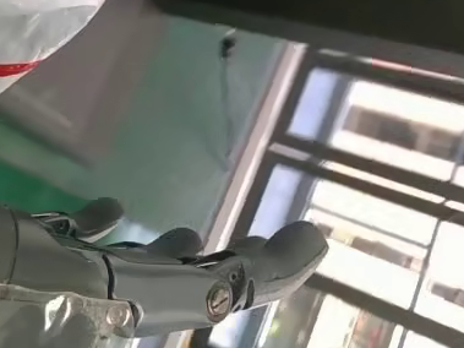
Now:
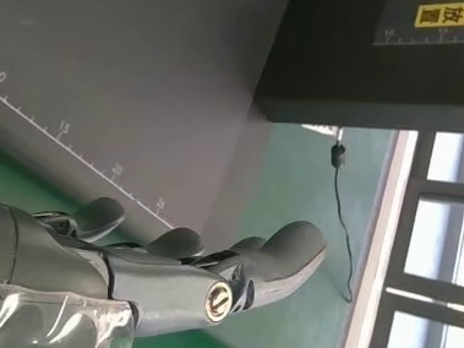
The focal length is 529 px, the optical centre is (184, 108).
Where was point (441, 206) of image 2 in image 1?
[329, 76]
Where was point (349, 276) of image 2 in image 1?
[229, 149]
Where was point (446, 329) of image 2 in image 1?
[316, 180]
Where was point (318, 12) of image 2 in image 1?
out of view
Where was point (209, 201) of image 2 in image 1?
[98, 92]
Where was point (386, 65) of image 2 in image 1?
out of view
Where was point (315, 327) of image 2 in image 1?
[193, 192]
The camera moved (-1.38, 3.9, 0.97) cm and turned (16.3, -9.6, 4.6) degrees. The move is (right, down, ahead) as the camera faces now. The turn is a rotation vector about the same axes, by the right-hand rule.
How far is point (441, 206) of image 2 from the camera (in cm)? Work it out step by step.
Match in image 1: (329, 76)
Lens distortion: small
With the camera's turn undone = (329, 76) rotated by (-16.3, 9.6, -4.6) degrees = (438, 215)
Shift in y = 215 - 206 = 9 px, too small to triangulate
Depth ~ 307.9 cm
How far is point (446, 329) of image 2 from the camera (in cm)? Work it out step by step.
Match in image 1: (316, 180)
Lens distortion: small
With the camera's turn undone = (316, 180) rotated by (-16.3, 9.6, -4.6) degrees = (445, 338)
Shift in y = 338 - 329 = 9 px, too small to triangulate
Depth ~ 267.2 cm
